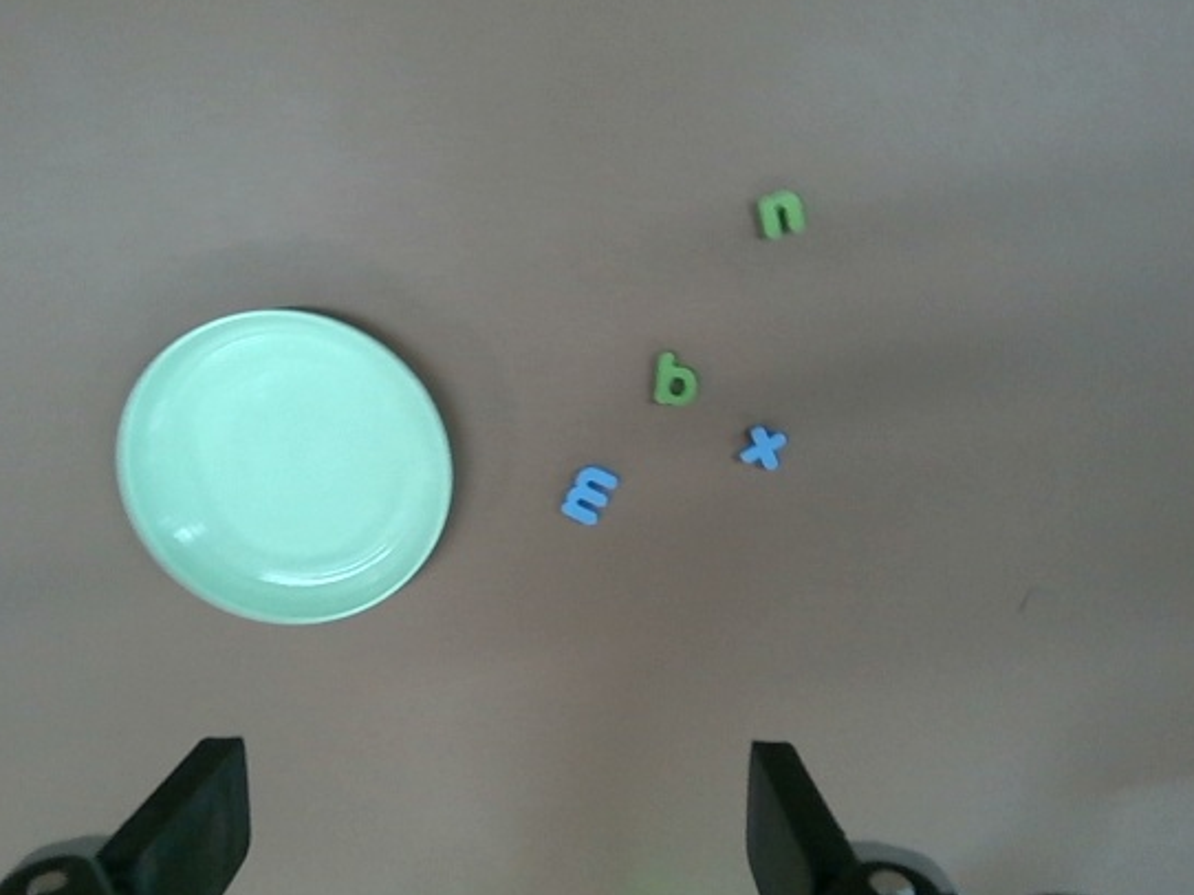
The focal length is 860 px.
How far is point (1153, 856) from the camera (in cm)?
65.9
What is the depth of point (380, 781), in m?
0.614
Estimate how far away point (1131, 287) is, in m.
0.528
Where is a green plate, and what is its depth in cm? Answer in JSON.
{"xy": [283, 446], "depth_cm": 53.4}
